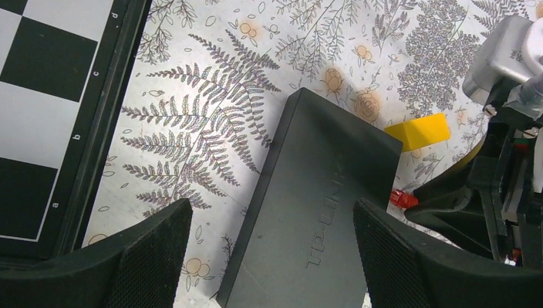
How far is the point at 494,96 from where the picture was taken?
14.7 cm

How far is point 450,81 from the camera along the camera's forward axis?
337 millimetres

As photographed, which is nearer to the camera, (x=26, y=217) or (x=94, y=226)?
(x=26, y=217)

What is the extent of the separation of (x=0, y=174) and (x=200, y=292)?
0.430 ft

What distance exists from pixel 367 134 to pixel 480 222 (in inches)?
3.90

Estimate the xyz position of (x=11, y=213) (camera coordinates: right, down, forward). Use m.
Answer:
(-0.123, 0.028, 0.157)

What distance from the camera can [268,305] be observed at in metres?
0.209

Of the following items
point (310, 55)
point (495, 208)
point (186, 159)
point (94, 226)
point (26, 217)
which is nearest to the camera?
point (26, 217)

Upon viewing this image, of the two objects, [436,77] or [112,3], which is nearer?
[112,3]

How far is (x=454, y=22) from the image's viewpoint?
35.2 cm

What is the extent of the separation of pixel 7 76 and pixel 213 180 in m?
0.125

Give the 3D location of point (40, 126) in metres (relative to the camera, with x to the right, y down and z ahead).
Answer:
(-0.115, -0.014, 0.166)

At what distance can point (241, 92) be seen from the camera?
0.817ft

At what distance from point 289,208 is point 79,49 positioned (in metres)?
0.153

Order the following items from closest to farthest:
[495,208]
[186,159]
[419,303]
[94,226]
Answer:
[419,303] → [495,208] → [94,226] → [186,159]

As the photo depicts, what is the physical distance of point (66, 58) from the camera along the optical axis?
174mm

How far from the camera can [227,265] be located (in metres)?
0.224

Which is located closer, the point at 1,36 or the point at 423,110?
the point at 1,36

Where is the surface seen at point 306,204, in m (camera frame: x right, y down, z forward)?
(0.024, 0.035, 0.227)

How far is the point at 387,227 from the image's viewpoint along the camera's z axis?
0.105m

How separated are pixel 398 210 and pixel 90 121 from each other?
0.808 ft

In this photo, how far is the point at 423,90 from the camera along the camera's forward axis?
320 mm

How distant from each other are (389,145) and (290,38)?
118 mm
